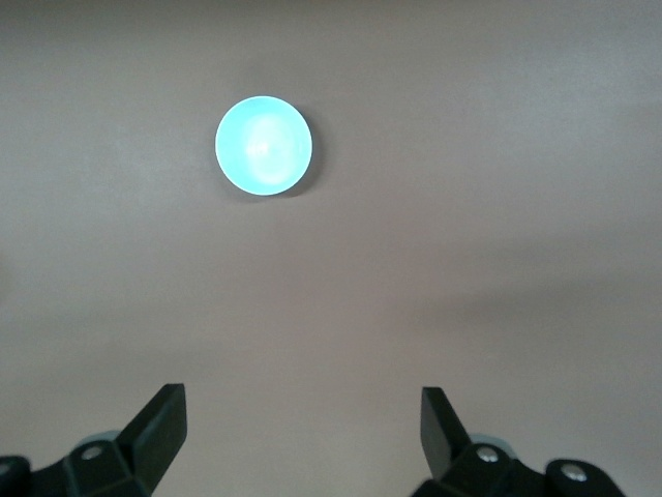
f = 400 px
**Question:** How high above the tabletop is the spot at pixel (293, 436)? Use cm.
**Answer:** ~0.0 centimeters

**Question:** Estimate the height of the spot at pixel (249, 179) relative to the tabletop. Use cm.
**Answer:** ~1.9 centimeters

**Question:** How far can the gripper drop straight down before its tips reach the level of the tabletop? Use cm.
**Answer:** ~40.2 centimeters

